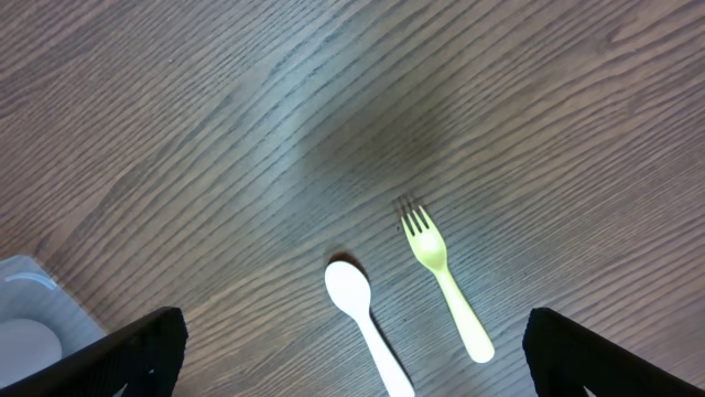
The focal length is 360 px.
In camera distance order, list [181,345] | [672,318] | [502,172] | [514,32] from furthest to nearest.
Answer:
1. [672,318]
2. [502,172]
3. [514,32]
4. [181,345]

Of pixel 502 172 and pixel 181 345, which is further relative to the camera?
pixel 502 172

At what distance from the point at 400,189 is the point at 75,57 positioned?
0.250 metres

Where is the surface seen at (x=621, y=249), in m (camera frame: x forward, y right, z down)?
(0.288, 0.222, 0.043)

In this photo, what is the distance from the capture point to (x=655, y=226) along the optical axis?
28.2 cm

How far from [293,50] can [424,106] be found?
0.329 feet

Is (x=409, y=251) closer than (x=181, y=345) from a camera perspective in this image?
No

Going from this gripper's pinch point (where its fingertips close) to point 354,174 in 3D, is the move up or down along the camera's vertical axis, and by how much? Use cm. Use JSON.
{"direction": "up", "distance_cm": 5.2}

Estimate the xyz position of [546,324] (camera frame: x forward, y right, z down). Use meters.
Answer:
(0.084, 0.047, 0.030)

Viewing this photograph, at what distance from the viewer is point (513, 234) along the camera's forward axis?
284 millimetres

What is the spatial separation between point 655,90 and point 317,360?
33.8 cm

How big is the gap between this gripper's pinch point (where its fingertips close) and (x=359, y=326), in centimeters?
22.0

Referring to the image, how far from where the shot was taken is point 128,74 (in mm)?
252

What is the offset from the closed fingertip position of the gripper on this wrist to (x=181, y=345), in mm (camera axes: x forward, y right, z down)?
(2, -46, 6)

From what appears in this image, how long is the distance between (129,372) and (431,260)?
0.778ft

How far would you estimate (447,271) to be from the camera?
11.31 inches

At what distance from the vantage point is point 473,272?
293 mm

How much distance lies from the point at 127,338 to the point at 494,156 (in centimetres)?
25.4

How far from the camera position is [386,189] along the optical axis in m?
0.274

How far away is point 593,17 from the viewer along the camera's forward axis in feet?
0.790

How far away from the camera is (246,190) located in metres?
0.275

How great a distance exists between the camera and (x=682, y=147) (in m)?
0.265

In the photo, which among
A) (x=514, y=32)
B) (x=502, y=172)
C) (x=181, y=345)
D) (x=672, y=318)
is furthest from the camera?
(x=672, y=318)

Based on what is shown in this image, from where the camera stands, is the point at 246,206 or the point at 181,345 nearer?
the point at 181,345

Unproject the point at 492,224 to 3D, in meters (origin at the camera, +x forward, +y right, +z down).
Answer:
(0.282, 0.113, 0.022)

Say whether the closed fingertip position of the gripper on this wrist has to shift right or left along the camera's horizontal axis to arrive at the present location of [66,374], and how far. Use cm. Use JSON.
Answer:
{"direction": "left", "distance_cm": 4.9}

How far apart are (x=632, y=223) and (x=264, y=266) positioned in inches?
11.69
